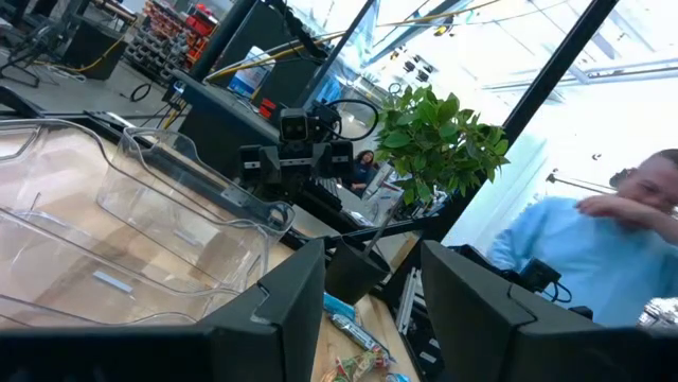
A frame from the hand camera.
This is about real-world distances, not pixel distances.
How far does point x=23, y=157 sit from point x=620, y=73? 397 centimetres
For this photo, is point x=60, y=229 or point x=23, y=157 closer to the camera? point x=60, y=229
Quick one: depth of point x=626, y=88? 298 centimetres
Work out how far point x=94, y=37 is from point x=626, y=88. 447 centimetres
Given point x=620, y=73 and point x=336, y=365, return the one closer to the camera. point x=336, y=365
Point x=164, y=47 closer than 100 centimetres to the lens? no
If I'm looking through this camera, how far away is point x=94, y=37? 267 centimetres
